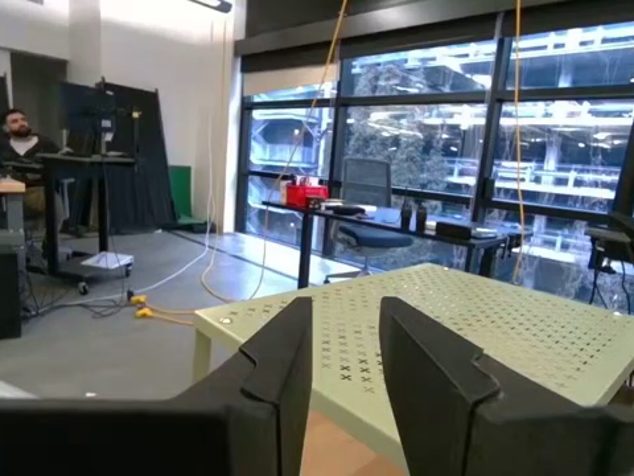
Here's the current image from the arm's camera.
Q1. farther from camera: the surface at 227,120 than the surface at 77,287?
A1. Yes

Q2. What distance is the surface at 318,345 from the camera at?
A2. 0.9 ft

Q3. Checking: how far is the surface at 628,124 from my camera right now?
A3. 9.2 ft

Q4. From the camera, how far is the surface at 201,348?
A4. 1.1 ft

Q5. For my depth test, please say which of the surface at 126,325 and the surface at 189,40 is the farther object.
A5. The surface at 189,40

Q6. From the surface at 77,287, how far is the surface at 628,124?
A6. 13.0 ft

